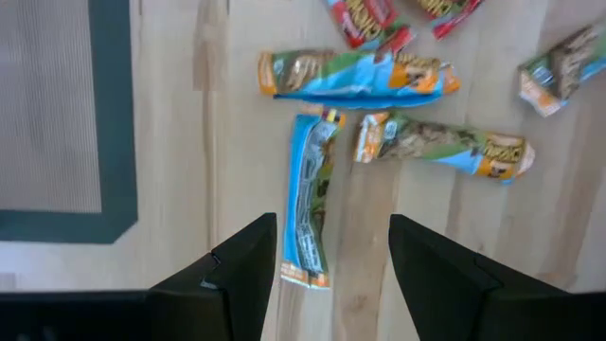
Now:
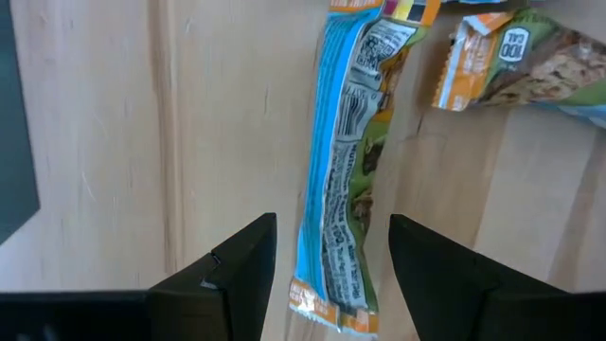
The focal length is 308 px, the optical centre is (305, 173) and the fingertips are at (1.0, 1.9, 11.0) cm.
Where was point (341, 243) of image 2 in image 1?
[306, 234]
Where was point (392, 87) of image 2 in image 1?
[330, 152]
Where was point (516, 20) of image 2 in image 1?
[391, 117]
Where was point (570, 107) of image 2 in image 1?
[427, 160]
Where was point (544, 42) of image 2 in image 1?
[404, 128]
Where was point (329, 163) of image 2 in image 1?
[297, 192]
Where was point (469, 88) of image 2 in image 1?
[371, 151]
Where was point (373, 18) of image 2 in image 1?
[317, 121]
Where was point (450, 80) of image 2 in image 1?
[361, 147]
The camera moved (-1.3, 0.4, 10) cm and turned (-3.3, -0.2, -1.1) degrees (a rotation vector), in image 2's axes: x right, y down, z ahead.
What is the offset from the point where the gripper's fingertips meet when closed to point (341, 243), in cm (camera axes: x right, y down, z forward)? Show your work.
Same point in image 1: (306, 234)
Lens distortion: small
Without the rotation = (306, 234) rotated by (3.3, 0.2, 1.1) degrees = (306, 216)
Parallax in x = 306 - 341 = -35 px
Pixels from centre = 306 - 305 = 1 px
Depth = (focal length × move right - pixels from centre × move ahead) / parallax = (308 × (-1.3) - 1 × 10) / (-35) = (-400.4 - 10) / (-35) = -410.4 / (-35) = 11.7 cm
Right of the camera = (x - centre x) × depth / focal length = (341 - 305) × 11.7 / 308 = 1.4 cm
Down from the camera = (y - centre y) × depth / focal length = (243 - 173) × 11.7 / 308 = 2.7 cm
Offset = (right, down, depth) - fingertips = (1.4, 2.7, 11.7) - (1.0, 1.9, 11.0) = (0.4, 0.8, 0.7) cm
If I closed now, would that point be between the fingertips? yes
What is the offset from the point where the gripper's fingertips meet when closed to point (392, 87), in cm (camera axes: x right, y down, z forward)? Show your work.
Same point in image 1: (330, 152)
Lens distortion: small
Without the rotation = (330, 152) rotated by (3.3, 0.2, 1.1) degrees = (332, 135)
Parallax in x = 332 - 392 = -60 px
Pixels from centre = 332 - 305 = 27 px
Depth = (focal length × move right - pixels from centre × move ahead) / parallax = (308 × (-1.3) - 27 × 10) / (-60) = (-400.4 - 270) / (-60) = -670.4 / (-60) = 11.2 cm
Right of the camera = (x - centre x) × depth / focal length = (392 - 305) × 11.2 / 308 = 3.2 cm
Down from the camera = (y - centre y) × depth / focal length = (87 - 173) × 11.2 / 308 = -3.1 cm
Offset = (right, down, depth) - fingertips = (3.2, -3.1, 11.2) - (1.0, 1.9, 11.0) = (2.2, -5.0, 0.2) cm
If I closed now, would that point be between the fingertips? no
